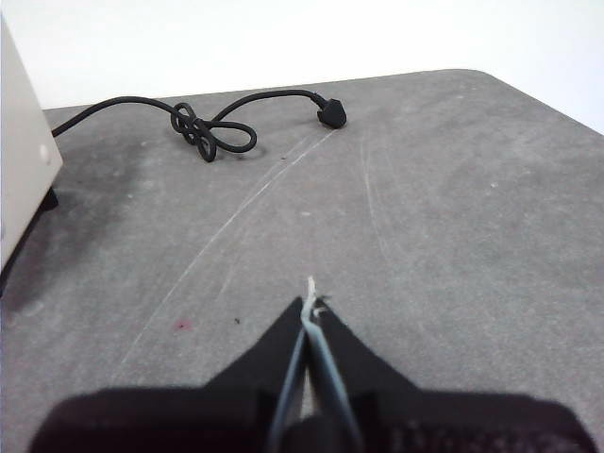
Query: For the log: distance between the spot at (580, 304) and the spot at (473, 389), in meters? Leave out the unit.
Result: 0.106
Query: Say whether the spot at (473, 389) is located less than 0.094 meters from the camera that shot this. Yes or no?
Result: No
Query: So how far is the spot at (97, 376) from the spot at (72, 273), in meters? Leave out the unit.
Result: 0.111
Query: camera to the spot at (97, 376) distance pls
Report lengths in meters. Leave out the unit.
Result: 0.250
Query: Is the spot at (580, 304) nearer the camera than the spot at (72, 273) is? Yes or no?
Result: Yes
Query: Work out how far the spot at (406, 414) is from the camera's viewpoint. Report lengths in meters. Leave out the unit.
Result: 0.054
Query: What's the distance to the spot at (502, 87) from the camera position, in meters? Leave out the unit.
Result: 0.649
